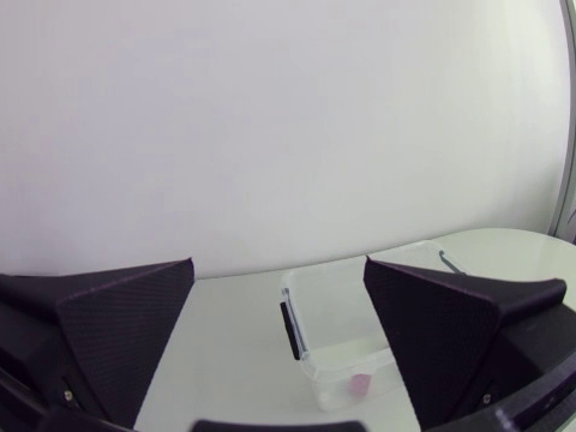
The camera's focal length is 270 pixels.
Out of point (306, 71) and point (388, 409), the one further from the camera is point (306, 71).
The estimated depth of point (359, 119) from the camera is 23.2 inches.
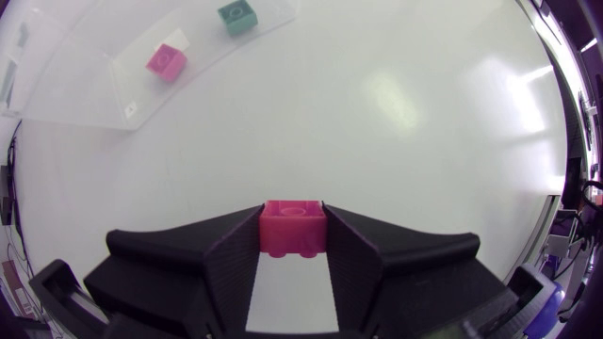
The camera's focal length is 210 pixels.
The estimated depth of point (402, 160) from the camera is 7.1 inches.
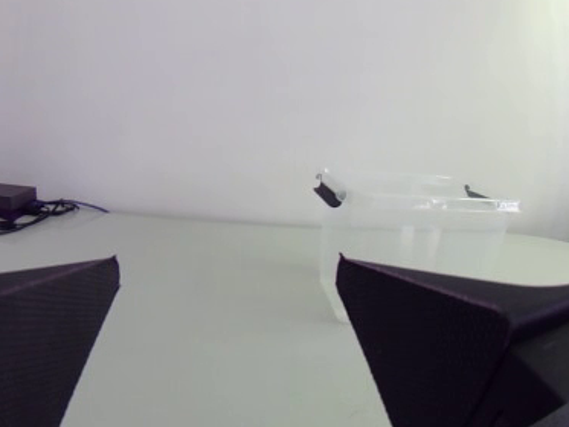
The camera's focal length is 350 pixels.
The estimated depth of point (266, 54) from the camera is 28.2 inches.
